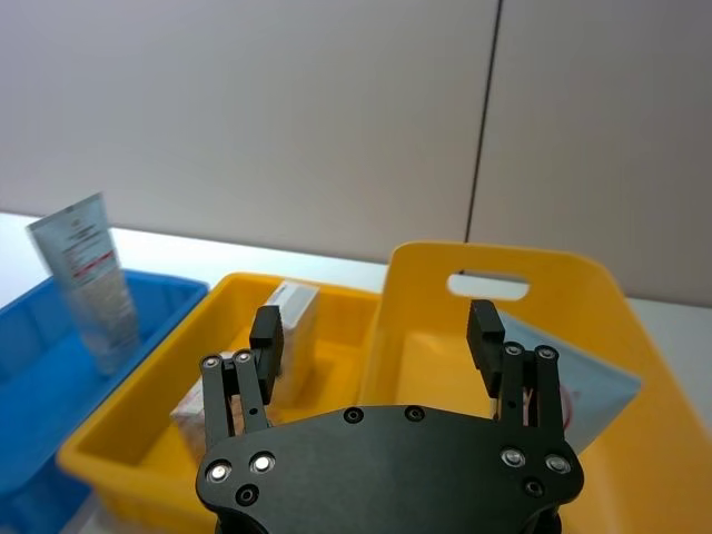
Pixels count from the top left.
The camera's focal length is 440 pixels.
Question: What's nearer the camera in this picture, the spot at pixel x=254, y=508 or the spot at pixel x=55, y=208? Reply in plain English.
Answer: Of the spot at pixel x=254, y=508 and the spot at pixel x=55, y=208, the one in front from the camera's view is the spot at pixel x=254, y=508.

Question: Find the depth of the spot at pixel x=95, y=57. Reply in plain English.
Answer: The distance from the camera to the spot at pixel x=95, y=57 is 0.548 m.

Question: What is the true 3D distance from the spot at pixel x=95, y=57 to the spot at pixel x=386, y=188? Reply in plain English.
Answer: The Euclidean distance from the spot at pixel x=95, y=57 to the spot at pixel x=386, y=188 measures 0.406 m.

Question: What's the distance from my viewpoint to the spot at pixel x=386, y=188? Reply in plain English.
Answer: The estimated depth of the spot at pixel x=386, y=188 from the camera is 0.534 m.

Question: For this image, is the spot at pixel x=349, y=481 less than 0.072 m away from the camera?
Answer: No.

Question: Need the closer of the spot at pixel x=336, y=275 and the spot at pixel x=542, y=503 to the camera. Reply in plain English.
Answer: Of the spot at pixel x=336, y=275 and the spot at pixel x=542, y=503, the shallower in depth is the spot at pixel x=542, y=503.

